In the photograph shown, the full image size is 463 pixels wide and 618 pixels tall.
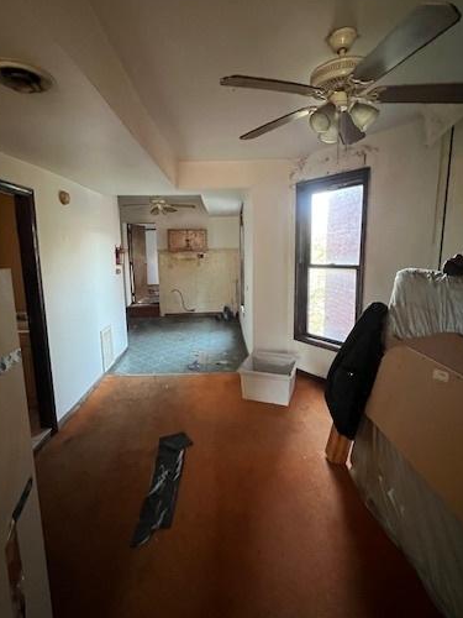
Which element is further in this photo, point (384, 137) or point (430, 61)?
point (384, 137)

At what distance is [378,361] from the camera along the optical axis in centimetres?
173

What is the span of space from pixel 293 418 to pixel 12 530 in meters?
2.20

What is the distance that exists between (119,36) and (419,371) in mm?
2012

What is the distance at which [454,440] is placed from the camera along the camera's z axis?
1.15 m

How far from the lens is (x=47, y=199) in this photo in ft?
7.83

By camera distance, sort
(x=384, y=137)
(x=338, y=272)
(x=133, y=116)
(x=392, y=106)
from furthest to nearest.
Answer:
(x=338, y=272)
(x=384, y=137)
(x=392, y=106)
(x=133, y=116)

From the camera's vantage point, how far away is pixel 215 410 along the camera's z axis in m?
2.75

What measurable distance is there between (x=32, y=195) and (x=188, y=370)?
8.01 feet

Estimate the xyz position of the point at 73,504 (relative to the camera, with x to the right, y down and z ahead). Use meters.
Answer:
(-0.96, 1.18, 1.75)

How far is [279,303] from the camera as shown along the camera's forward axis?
3429 millimetres

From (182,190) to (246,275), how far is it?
1.42m

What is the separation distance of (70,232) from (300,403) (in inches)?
110

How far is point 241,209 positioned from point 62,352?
361cm

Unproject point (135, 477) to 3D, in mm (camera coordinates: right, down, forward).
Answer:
(-650, 1126, 1957)

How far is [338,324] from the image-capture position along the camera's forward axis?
3.11 meters

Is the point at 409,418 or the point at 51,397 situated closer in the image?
the point at 409,418

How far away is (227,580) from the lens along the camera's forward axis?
4.44 feet

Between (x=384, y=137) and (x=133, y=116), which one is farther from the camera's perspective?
(x=384, y=137)

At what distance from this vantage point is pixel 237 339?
490 cm

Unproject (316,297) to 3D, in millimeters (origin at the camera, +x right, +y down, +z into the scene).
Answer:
(932, -136, 3271)

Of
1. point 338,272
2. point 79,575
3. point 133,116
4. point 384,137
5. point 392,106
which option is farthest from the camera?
point 338,272

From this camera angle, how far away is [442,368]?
123 centimetres
